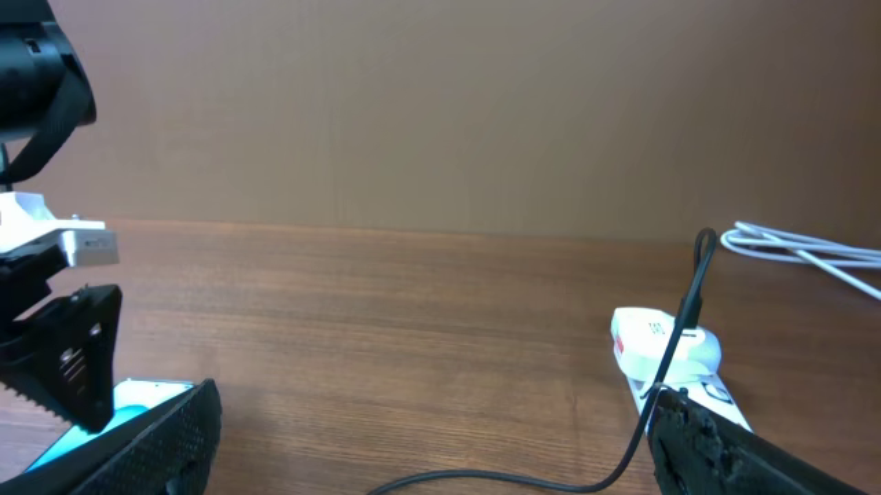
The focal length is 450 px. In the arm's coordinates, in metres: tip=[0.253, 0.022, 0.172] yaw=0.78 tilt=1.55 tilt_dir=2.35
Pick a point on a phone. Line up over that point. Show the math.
Phone: pixel (139, 393)
Spot straight below the gripper: below the image
Error right in the image ≈ -0.229 m
Error up in the image ≈ 0.189 m
Image right, in the arm's axes = (cos(yaw), sin(yaw)) = (cos(0.78), sin(0.78)) = (0.711, 0.703)
Image up, in the arm's axes = (-sin(yaw), cos(yaw)) = (-0.703, 0.711)
Move = error right × image right + error up × image up = -0.229 × (0.711, 0.703) + 0.189 × (-0.703, 0.711) = (-0.296, -0.027) m
New position = tip + move = (0.253, 0.022) + (-0.296, -0.027) = (-0.043, -0.005) m
Distance to move = √((-0.296)² + (-0.027)²) = 0.297 m
Lined up before moving (within 0.02 m)? 0.297 ≥ 0.02, so no
